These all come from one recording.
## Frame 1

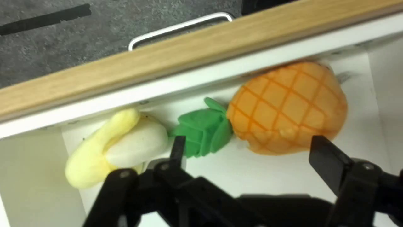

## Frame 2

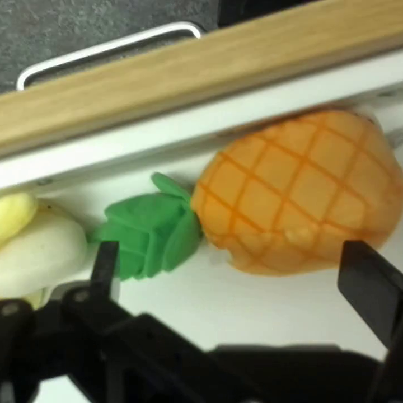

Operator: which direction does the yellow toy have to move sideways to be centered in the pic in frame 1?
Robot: Right.
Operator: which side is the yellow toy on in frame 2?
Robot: Left.
